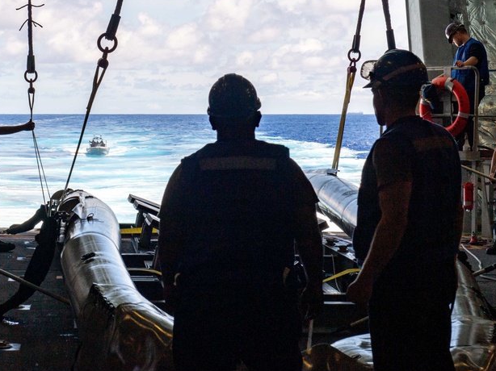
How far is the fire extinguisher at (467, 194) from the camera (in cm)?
955.5
